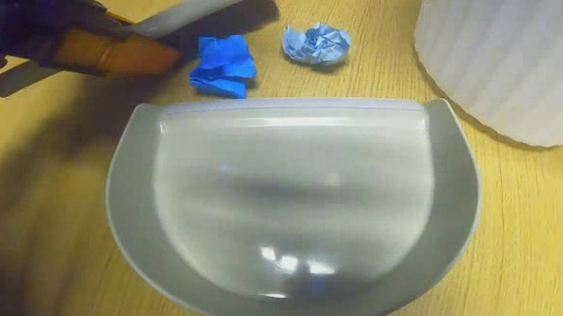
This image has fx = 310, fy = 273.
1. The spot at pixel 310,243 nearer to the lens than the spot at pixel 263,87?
yes
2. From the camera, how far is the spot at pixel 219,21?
0.272m
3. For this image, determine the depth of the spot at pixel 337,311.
0.126m
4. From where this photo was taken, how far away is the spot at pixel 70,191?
0.194m
